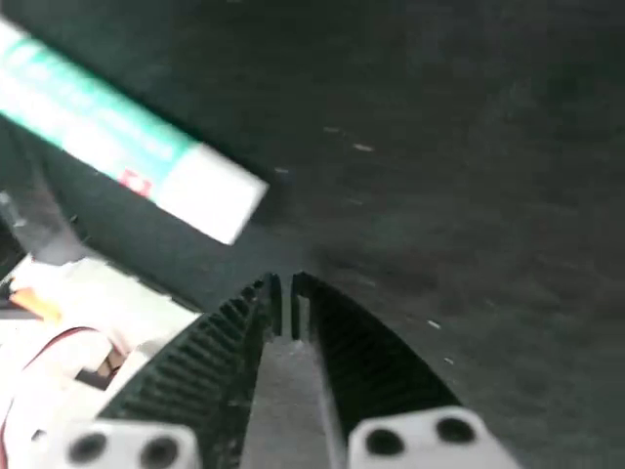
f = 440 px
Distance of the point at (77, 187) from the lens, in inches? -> Roughly 6.3 inches from the viewpoint.
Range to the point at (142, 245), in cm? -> The point at (142, 245) sits about 17.2 centimetres away.
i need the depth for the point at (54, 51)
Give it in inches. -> The camera is 4.8 inches from the point at (54, 51).
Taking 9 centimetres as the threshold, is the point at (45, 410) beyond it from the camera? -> Yes.
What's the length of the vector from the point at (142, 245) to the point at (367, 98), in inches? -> roughly 4.3 inches
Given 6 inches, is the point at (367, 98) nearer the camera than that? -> Yes.
